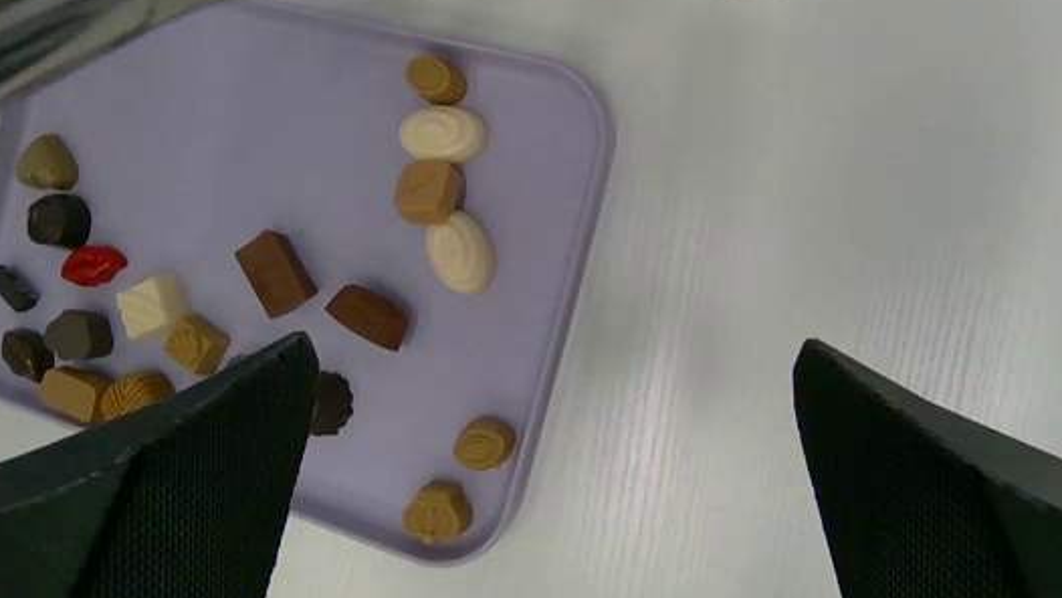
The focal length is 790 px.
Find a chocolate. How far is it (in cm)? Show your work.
Location: (59, 221)
Endpoints: (27, 221), (89, 221)
Apparent size = 89 - 27 = 62 px
Actual size: about 2.8 cm
Distance = focal length * actual size / apparent size = 790 * 2.8 / 62 = 35.7 cm
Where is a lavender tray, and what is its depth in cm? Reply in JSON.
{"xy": [251, 118], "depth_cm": 37.3}
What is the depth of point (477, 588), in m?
0.34
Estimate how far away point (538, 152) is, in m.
0.34
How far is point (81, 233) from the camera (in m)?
0.39
